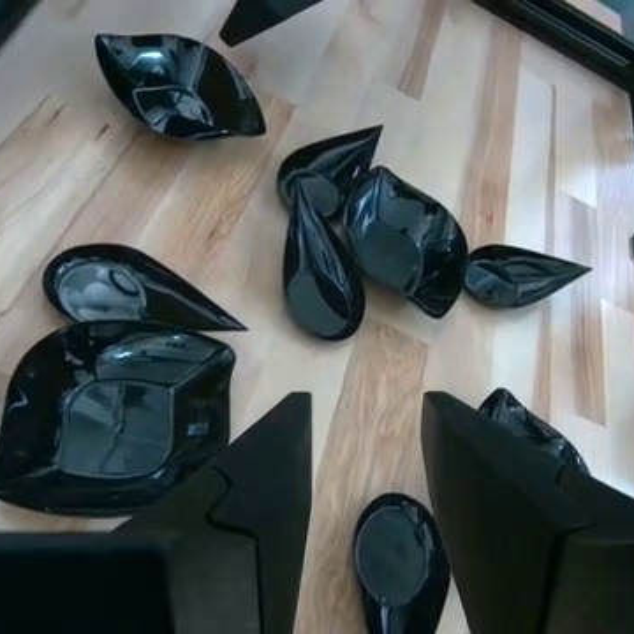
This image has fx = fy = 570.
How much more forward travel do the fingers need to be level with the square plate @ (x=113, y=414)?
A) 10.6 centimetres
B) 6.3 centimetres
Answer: A) 10.6 centimetres
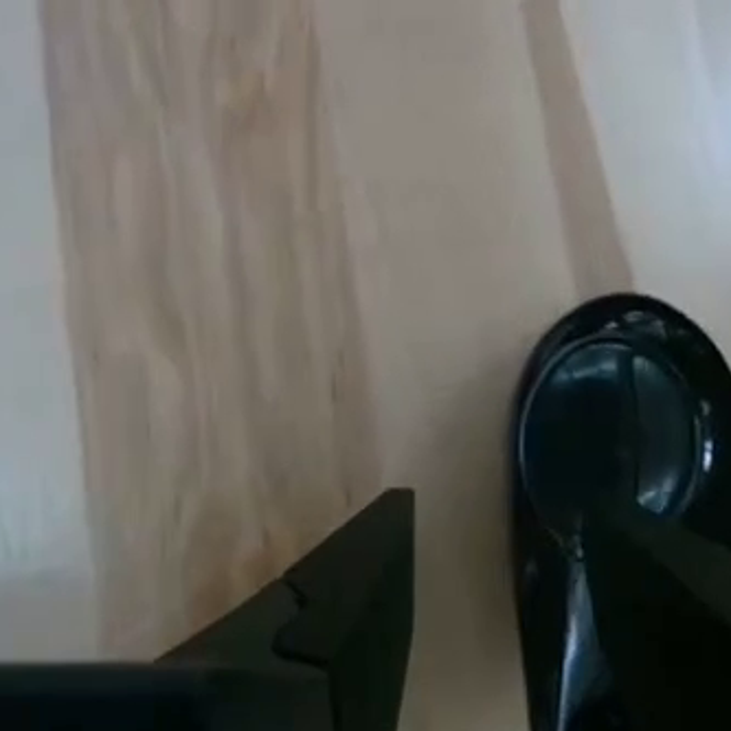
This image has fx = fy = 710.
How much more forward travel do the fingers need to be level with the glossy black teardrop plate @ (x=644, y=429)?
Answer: 1.8 centimetres.
